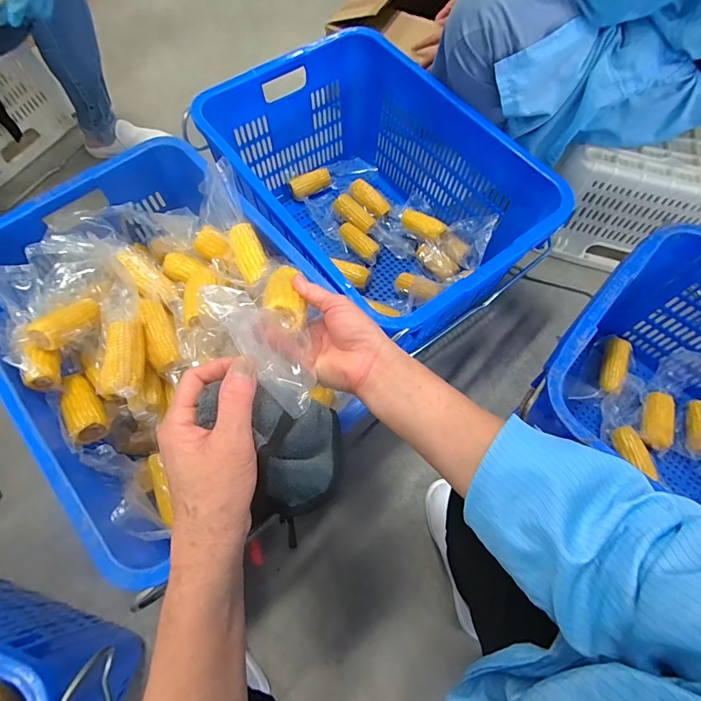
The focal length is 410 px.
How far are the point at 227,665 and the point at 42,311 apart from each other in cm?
62.7

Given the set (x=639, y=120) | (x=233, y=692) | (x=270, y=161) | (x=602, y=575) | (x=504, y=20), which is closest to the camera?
(x=233, y=692)

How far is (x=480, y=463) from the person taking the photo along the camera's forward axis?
0.308 metres

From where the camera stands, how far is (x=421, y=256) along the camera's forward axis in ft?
2.915

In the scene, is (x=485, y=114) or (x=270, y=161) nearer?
(x=485, y=114)

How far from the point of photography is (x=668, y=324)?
2.560 feet

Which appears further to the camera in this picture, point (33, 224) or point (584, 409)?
point (584, 409)

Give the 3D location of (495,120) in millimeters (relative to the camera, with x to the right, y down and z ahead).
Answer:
(266, -421, 743)

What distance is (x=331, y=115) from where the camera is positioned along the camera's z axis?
93.8 centimetres

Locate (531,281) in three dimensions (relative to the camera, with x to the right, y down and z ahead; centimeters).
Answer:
(42.1, -16.1, 94.4)

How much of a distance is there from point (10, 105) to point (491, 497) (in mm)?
1332

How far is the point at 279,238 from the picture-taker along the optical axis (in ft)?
2.040

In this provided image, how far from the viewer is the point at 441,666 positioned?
65.8cm

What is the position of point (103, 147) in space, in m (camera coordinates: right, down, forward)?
(-0.619, -0.508, 1.016)

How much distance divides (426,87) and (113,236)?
646 millimetres

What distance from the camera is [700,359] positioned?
77.9 centimetres

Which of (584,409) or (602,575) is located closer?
(602,575)

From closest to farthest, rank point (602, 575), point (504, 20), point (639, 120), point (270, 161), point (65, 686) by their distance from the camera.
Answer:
point (602, 575)
point (65, 686)
point (504, 20)
point (639, 120)
point (270, 161)

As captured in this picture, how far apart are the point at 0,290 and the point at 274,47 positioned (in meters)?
1.038

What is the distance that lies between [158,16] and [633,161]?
1.455 metres

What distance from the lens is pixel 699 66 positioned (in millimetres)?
668

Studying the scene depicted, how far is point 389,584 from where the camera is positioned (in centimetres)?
71.5

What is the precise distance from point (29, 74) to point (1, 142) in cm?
17.4
